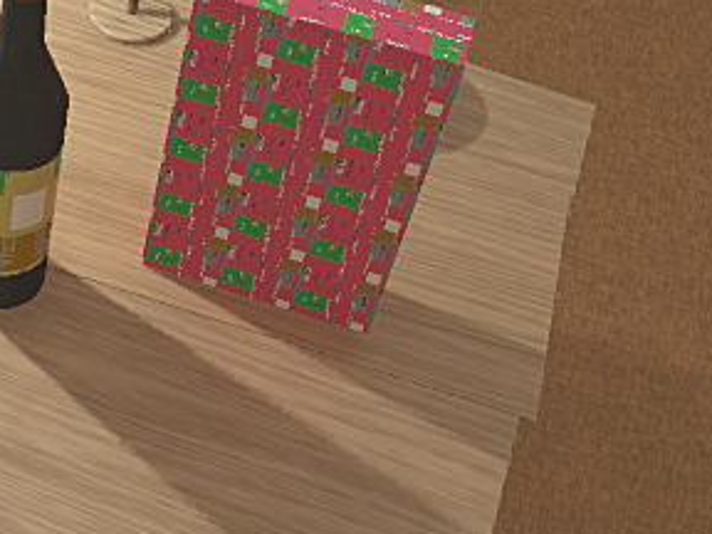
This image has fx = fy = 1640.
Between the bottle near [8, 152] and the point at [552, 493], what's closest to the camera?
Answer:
bottle near [8, 152]
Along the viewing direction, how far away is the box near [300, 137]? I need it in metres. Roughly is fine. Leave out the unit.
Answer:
1.2
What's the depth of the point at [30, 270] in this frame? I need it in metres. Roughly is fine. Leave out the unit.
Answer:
1.2
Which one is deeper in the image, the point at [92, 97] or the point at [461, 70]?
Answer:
point at [92, 97]
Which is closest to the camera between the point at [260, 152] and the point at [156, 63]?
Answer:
point at [260, 152]
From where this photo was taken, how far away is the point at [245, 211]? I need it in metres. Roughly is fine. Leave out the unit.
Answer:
1.2
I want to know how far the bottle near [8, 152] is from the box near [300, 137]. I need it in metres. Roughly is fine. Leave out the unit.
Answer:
0.2
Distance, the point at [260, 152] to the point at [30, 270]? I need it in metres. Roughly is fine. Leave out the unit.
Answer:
0.2
